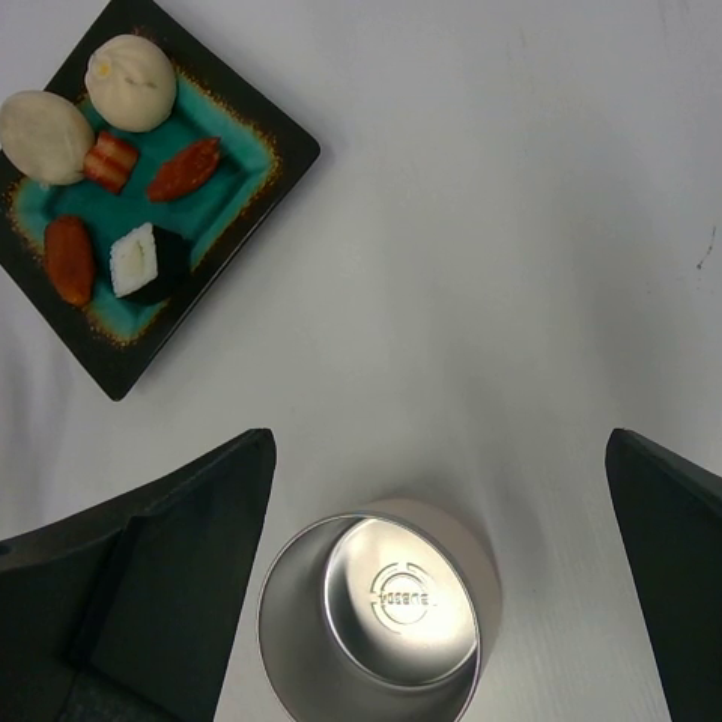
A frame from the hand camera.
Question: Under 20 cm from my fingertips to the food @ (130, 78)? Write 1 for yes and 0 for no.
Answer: 0

